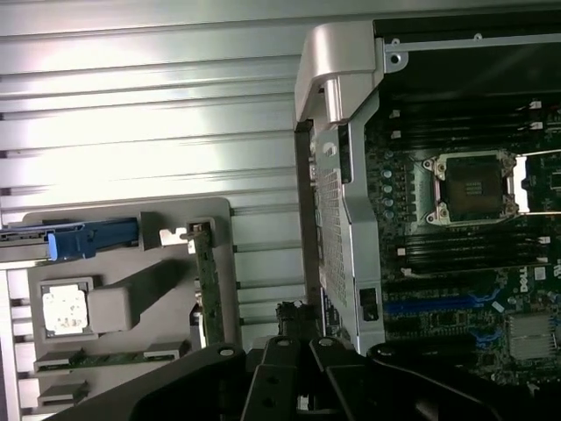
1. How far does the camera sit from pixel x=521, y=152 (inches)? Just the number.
13.9
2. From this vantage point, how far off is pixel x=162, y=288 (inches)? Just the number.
12.7
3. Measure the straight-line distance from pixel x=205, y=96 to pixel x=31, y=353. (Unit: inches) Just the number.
13.3
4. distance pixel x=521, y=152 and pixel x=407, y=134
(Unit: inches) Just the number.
4.8
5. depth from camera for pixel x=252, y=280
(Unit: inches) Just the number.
14.8
